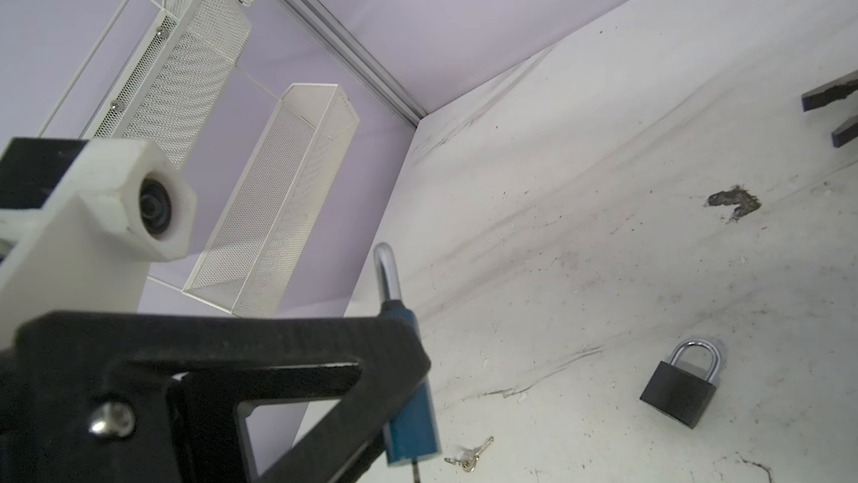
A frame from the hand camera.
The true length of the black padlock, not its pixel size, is 0.051 m.
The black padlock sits 0.233 m from the camera.
